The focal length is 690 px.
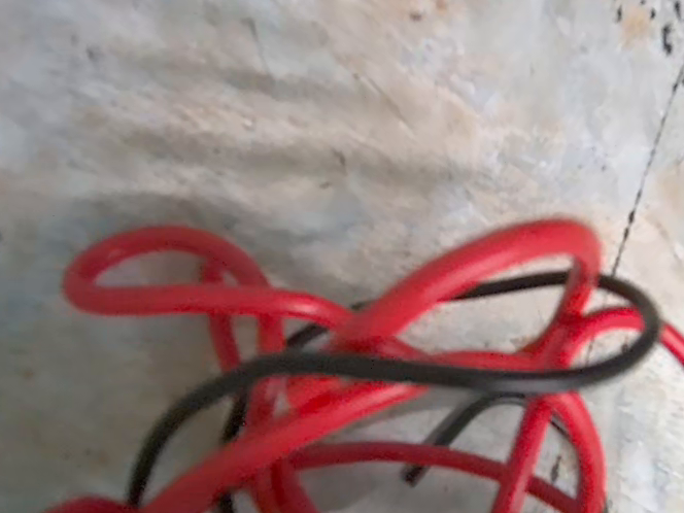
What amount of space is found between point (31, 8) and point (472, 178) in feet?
0.194

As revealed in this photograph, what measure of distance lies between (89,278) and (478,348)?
5.5cm

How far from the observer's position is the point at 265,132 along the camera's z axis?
0.098 meters

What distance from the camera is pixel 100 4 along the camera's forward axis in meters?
0.092

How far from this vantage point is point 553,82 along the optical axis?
11.5 cm

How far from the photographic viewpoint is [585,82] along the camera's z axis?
117 mm

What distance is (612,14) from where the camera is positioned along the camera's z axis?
0.393 feet

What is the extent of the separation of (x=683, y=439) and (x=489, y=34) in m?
0.079

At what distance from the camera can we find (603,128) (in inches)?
4.66

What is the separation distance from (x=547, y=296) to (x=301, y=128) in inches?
1.85

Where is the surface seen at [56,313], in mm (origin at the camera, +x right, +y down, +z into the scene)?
(-31, 7, 89)

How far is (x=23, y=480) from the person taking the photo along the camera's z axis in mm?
86

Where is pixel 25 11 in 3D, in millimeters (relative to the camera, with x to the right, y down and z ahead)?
(-34, -25, 90)

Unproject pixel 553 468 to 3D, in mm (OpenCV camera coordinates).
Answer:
(36, 34, 111)

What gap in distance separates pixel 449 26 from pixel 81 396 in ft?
0.229

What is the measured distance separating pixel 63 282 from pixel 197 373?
18 millimetres

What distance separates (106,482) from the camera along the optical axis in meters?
0.089

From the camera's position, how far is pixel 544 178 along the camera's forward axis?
0.113 m
